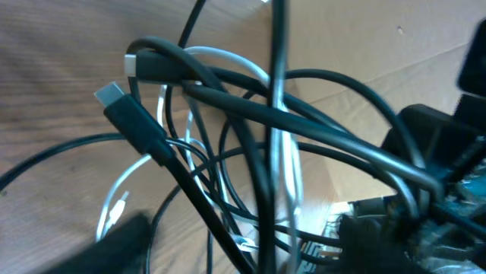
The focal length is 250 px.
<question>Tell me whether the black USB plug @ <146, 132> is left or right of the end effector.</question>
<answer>left</answer>
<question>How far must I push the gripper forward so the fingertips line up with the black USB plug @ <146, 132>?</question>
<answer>~1.8 centimeters</answer>
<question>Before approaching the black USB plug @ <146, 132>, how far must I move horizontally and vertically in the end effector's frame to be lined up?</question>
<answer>3.8 centimeters left and 3.1 centimeters up</answer>
